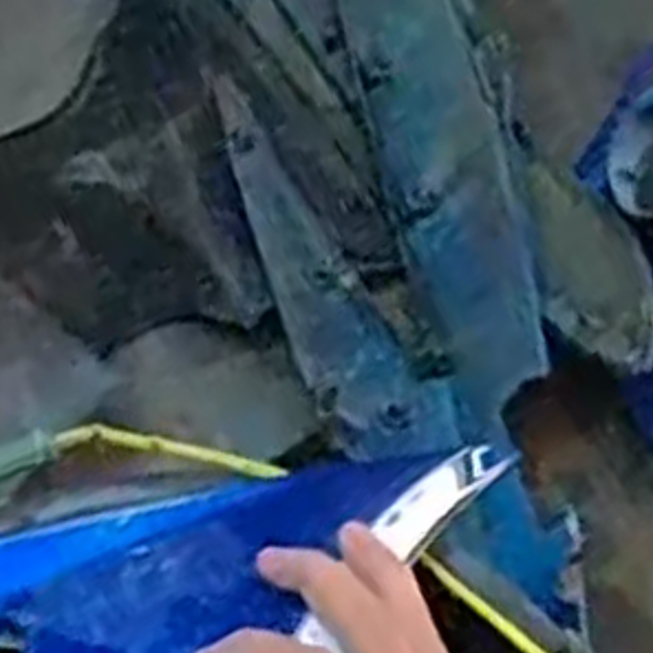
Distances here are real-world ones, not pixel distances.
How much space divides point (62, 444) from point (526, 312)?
1.118 ft

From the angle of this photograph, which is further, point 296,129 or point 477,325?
point 296,129

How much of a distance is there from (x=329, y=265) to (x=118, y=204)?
0.15 metres

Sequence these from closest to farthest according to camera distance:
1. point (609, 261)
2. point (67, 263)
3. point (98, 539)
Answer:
point (98, 539) → point (609, 261) → point (67, 263)

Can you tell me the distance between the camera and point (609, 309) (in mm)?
806

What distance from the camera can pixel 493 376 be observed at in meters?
0.83

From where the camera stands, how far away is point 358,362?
0.85 m

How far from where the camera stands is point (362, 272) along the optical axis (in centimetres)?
89.6

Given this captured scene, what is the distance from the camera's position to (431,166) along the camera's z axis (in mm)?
969

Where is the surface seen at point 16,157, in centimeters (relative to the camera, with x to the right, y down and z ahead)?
(-20.8, -11.3, 99.4)

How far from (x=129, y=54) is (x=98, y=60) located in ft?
0.09

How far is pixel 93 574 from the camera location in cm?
51.4

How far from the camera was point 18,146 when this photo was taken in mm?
997

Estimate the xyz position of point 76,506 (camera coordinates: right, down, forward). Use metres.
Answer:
(-0.097, 0.070, 0.567)

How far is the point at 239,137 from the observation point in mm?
943

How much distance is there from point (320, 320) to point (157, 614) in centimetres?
39.2

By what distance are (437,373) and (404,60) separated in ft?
0.94

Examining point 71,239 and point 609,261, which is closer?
point 609,261

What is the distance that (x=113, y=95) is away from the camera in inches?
39.29

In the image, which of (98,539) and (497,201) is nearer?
(98,539)

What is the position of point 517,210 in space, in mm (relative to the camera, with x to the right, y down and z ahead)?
(117, -71, 896)

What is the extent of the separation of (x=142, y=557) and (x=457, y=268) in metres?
0.42

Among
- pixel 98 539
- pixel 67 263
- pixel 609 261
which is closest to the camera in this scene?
pixel 98 539
